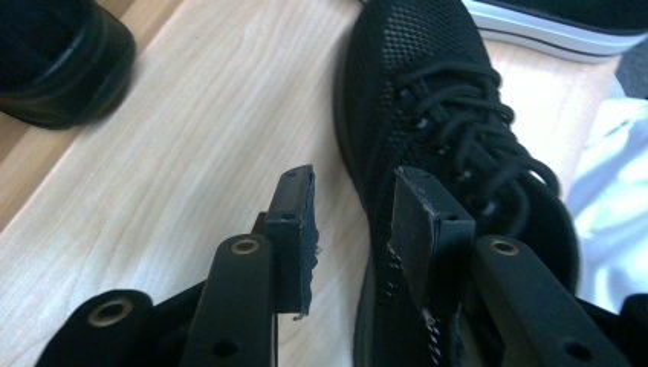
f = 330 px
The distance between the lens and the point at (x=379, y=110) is 0.18 m.
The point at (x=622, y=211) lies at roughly 0.25 m from the camera.
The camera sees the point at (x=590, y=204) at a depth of 0.25 m.
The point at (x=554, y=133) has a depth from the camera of 0.24 m.
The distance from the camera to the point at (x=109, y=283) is 0.20 m.
